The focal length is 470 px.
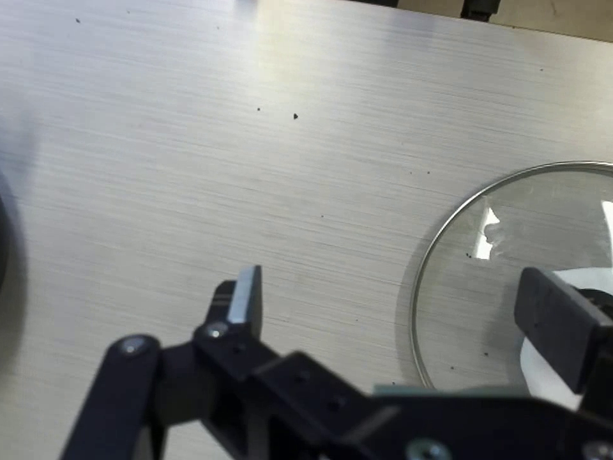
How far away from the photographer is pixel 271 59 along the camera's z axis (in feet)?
1.302

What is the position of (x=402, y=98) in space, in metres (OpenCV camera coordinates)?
(0.079, -0.108, 0.388)

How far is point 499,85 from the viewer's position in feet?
1.243

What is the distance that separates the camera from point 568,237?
383mm

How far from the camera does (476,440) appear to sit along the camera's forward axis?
7.7 centimetres

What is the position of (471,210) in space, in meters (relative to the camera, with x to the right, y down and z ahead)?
(0.136, -0.016, 0.389)

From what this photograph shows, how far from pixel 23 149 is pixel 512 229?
1.420ft

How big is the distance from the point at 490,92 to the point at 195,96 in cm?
24.6

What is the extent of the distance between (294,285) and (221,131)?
0.148 metres

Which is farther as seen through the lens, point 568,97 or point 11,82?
point 11,82

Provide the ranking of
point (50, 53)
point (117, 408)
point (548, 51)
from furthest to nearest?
1. point (50, 53)
2. point (548, 51)
3. point (117, 408)

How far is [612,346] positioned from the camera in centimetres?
10.7

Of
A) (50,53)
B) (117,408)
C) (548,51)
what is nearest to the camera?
(117,408)

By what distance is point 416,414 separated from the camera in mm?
81

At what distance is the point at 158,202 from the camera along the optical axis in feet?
1.363

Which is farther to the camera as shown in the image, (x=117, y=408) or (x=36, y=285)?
(x=36, y=285)

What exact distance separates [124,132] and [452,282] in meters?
0.313

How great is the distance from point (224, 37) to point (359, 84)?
0.401 ft

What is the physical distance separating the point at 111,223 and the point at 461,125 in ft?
1.033

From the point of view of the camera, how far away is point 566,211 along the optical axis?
1.251 feet

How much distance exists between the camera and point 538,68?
14.73 inches

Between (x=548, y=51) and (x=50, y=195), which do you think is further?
(x=50, y=195)

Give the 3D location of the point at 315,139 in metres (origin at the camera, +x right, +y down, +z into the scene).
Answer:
(0.008, -0.077, 0.398)
